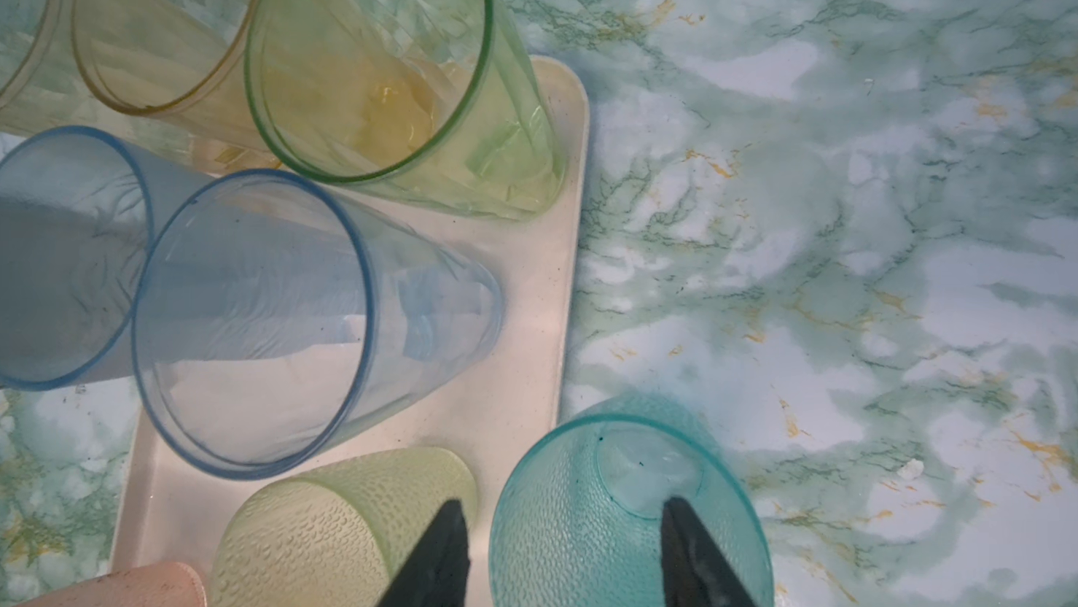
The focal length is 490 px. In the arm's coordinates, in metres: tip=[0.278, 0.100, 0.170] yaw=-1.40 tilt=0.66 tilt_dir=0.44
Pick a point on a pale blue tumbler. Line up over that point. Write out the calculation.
Pale blue tumbler: pixel (73, 208)
Going straight down, the gripper lands at: (616, 411)
Gap right in the picture ≈ -0.190 m
Gap up in the picture ≈ 0.076 m
Picture right, in the arm's axes = (cos(yaw), sin(yaw)) = (cos(-1.40), sin(-1.40)) = (0.170, -0.985)
Picture up, in the arm's axes = (-sin(yaw), cos(yaw)) = (0.985, 0.170)
Move = gap right × picture right + gap up × picture up = -0.190 × (0.170, -0.985) + 0.076 × (0.985, 0.170) = (0.043, 0.200) m
Goal = tip + move = (0.278, 0.100) + (0.043, 0.200) = (0.321, 0.300) m
Length of the move = √(0.043² + 0.200²) = 0.205 m
Lined up already (within 0.02 m)? 0.205 ≥ 0.02, so no
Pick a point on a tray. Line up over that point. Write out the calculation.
Tray: pixel (490, 411)
Going straight down, the gripper lands at: (616, 411)
Gap right in the picture ≈ -0.068 m
Gap up in the picture ≈ -0.002 m
Picture right, in the arm's axes = (cos(yaw), sin(yaw)) = (cos(-1.40), sin(-1.40)) = (0.170, -0.985)
Picture up, in the arm's axes = (-sin(yaw), cos(yaw)) = (0.985, 0.170)
Move = gap right × picture right + gap up × picture up = -0.068 × (0.170, -0.985) + (-0.002) × (0.985, 0.170) = (-0.014, 0.067) m
Goal = tip + move = (0.278, 0.100) + (-0.014, 0.067) = (0.264, 0.167) m
Length of the move = √((-0.014)² + 0.067²) = 0.068 m
Lined up already (within 0.02 m)? 0.068 ≥ 0.02, so no
